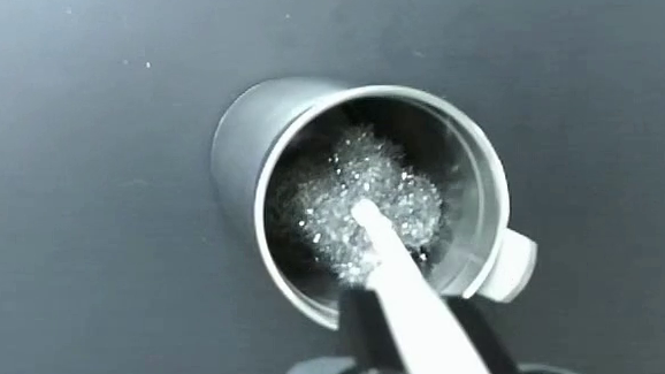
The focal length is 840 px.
Of the surface at (593, 43) and the surface at (421, 318), the shallower in depth is the surface at (421, 318).
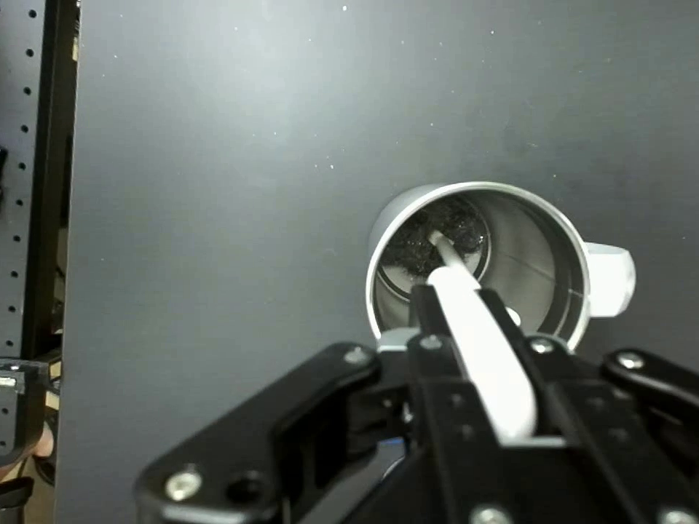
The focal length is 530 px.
Of the handle at (485, 356) and the surface at (181, 223), the shallower in depth is the handle at (485, 356).
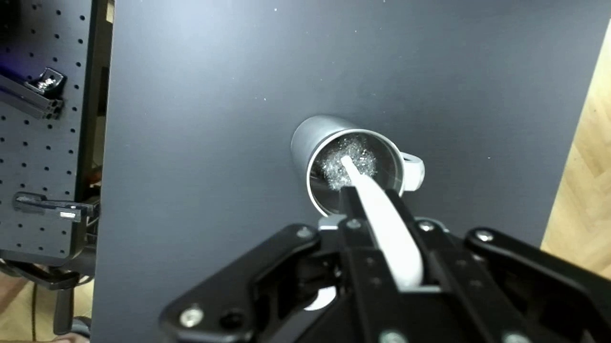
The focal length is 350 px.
Of the surface at (326, 267) and the pegboard at (48, 157), the shallower in depth is the surface at (326, 267).
